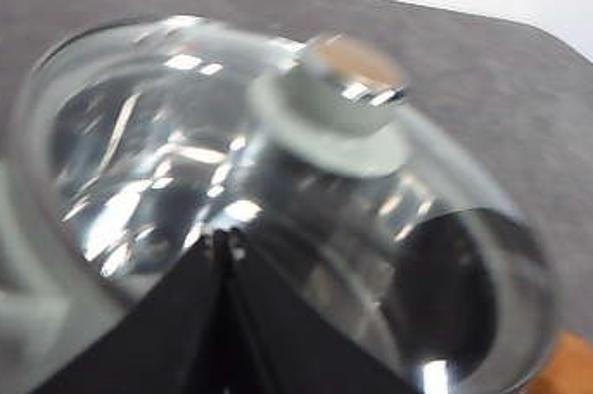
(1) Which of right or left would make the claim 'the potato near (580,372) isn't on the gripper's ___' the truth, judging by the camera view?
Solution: left
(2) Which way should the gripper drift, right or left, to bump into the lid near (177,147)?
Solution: left
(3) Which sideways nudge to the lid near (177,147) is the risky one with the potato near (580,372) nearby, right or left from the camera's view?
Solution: right
